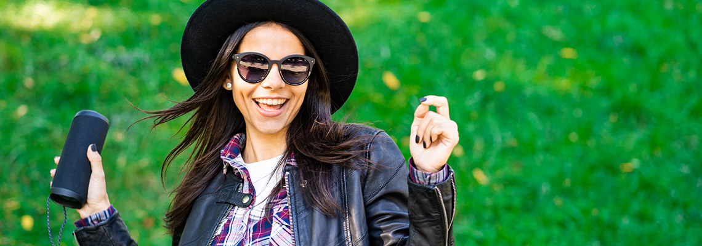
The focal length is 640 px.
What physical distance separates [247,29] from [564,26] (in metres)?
4.94

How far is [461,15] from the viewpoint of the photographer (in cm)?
659

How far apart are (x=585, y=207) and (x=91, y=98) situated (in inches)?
158

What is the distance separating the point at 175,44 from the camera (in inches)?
243

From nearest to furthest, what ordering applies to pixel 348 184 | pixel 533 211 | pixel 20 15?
1. pixel 348 184
2. pixel 533 211
3. pixel 20 15

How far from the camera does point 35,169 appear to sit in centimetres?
475

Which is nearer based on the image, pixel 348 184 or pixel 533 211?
pixel 348 184

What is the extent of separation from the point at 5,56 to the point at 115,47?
0.91 m

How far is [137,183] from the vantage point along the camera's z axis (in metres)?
4.88

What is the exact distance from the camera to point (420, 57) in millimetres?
5945

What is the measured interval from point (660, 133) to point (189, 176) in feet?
13.4

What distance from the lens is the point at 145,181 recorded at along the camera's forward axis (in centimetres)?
490

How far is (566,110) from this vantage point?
543 centimetres

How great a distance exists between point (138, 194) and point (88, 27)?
2106 millimetres

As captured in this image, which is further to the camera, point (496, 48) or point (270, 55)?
point (496, 48)

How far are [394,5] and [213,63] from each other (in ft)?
15.5

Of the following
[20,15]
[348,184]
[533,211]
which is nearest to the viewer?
[348,184]

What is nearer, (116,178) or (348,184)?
(348,184)

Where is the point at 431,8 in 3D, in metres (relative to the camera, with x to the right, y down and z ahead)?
(0.86, -1.22, 6.81)

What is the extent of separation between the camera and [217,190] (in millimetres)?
2523

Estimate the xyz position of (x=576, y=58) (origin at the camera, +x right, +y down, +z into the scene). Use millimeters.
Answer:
(2167, -618, 6109)

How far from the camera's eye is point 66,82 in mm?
5426

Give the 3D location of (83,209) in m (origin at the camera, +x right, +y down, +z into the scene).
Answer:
(-1.06, 0.34, 2.51)
